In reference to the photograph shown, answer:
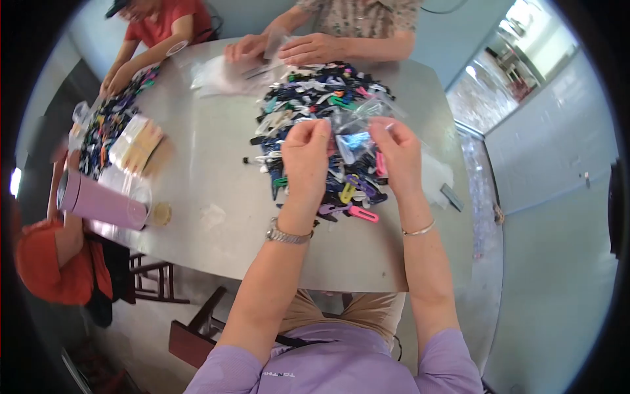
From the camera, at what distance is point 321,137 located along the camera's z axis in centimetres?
25.3

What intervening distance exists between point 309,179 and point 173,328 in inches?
29.46

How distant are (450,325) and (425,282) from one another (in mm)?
87

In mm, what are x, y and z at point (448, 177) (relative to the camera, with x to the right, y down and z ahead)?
(293, -67, 382)

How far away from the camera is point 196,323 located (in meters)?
0.547

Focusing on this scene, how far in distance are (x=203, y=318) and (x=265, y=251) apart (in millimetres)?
569

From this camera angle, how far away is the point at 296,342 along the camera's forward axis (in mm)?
363

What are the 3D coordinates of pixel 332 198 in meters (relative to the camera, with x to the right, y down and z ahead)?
(0.024, -0.014, 0.338)

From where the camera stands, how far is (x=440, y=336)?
196 mm

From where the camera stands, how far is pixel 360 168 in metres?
0.366

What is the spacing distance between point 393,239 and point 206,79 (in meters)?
0.610

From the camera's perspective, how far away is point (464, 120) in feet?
5.507

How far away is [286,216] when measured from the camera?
255 mm

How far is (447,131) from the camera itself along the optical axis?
42.3cm

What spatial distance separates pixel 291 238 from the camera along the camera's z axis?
262 millimetres

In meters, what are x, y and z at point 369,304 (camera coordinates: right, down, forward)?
(0.142, 0.272, 0.502)
